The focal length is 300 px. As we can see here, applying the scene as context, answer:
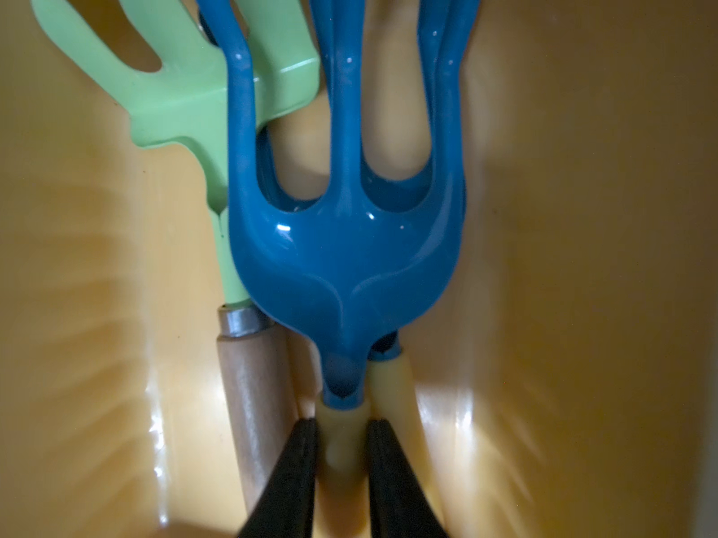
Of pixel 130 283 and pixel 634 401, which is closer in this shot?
pixel 634 401

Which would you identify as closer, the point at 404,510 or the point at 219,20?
the point at 404,510

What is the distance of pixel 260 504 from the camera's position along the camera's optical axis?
0.204 feet

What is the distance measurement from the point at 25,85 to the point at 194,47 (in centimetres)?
5.1

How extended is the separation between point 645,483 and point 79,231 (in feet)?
0.55

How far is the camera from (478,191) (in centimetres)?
10.7

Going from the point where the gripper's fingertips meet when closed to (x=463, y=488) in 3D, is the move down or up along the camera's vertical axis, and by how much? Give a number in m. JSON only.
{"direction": "down", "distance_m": 0.032}

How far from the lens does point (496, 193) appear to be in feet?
0.34

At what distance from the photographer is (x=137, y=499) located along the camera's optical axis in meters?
0.12

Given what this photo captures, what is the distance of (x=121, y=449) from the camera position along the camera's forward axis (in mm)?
115

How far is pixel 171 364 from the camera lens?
123 mm

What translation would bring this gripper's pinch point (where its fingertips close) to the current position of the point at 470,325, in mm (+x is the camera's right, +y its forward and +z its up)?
(45, 19, 30)

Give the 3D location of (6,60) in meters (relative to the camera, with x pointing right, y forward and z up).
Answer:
(-0.101, 0.081, 0.056)

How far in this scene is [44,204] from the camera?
0.09m

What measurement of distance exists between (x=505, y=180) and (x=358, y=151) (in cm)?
5.0

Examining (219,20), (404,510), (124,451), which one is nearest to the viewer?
(404,510)

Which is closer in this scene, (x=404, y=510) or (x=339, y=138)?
(x=404, y=510)

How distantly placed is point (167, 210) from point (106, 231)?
0.02 meters

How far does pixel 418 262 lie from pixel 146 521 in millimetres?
150

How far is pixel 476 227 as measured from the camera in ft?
0.36

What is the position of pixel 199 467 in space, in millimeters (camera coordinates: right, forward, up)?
(-69, 129, -80)

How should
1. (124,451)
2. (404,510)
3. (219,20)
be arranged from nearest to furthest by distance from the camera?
(404,510) < (219,20) < (124,451)

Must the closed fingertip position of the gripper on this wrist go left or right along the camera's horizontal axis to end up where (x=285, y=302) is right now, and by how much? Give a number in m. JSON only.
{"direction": "left", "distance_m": 0.018}

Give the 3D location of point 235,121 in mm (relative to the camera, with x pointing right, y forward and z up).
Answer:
(-37, 88, 41)

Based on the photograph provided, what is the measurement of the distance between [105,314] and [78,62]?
7.9 centimetres

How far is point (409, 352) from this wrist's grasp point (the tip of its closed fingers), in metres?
0.04

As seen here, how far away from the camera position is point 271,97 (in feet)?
0.33
